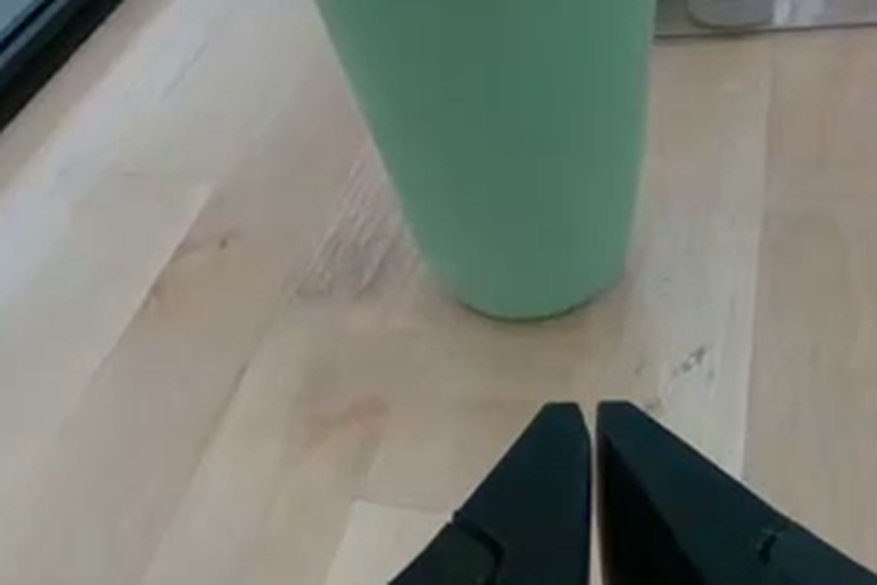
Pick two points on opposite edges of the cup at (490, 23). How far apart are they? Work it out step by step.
Actual size ≈ 7.8 cm
Opposite edges: (318, 5), (652, 40)
Size in pixels = √((652 − 318)² + (40 − 5)²) = 336 px
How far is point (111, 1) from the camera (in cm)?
44.5
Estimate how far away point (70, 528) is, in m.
0.250
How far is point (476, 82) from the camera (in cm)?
20.4
